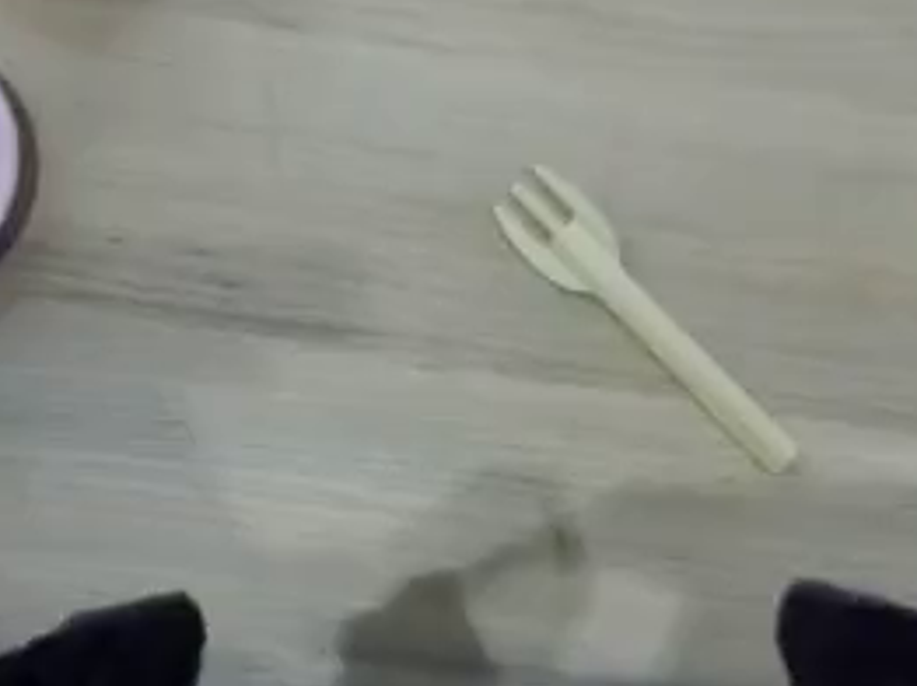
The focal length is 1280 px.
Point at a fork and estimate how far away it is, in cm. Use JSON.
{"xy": [554, 225], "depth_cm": 36.7}
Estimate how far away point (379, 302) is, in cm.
37.3
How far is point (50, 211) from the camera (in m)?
0.378
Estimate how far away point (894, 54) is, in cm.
36.9
